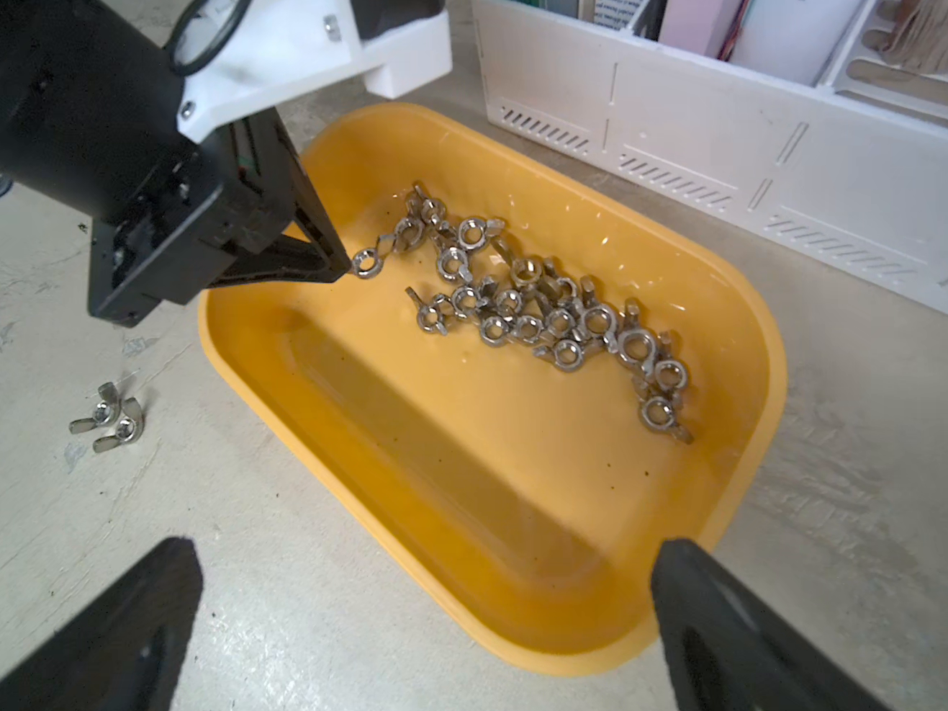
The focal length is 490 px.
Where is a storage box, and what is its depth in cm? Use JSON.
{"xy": [774, 374], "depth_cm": 17.6}
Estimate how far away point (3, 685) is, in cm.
6.3
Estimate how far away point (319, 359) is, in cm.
29.2
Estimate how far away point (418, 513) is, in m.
0.233
